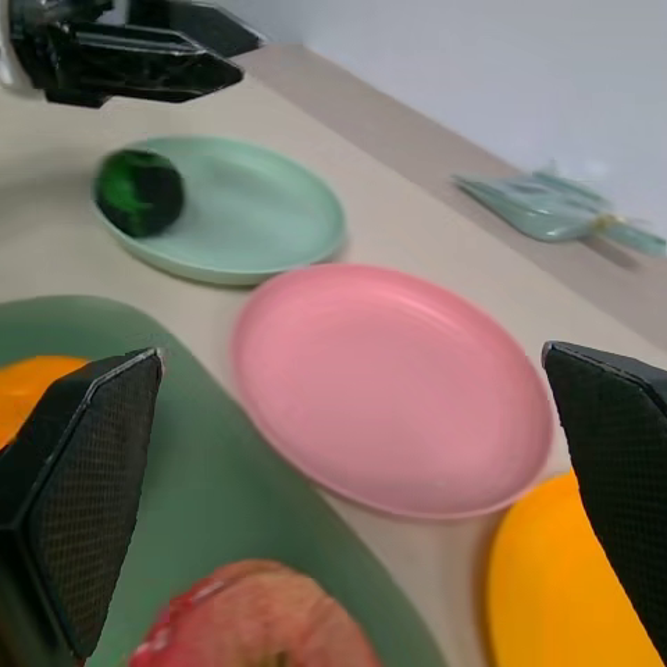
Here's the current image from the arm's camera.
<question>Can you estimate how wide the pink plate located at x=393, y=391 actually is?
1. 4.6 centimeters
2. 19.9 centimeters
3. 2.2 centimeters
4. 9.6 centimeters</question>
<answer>2. 19.9 centimeters</answer>
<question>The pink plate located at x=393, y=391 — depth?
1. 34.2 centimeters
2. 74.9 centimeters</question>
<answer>1. 34.2 centimeters</answer>
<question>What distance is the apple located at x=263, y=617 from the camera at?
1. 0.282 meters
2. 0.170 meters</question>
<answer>2. 0.170 meters</answer>
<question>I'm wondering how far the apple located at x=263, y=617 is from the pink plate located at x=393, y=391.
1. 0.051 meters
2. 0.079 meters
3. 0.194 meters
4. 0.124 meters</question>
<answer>3. 0.194 meters</answer>
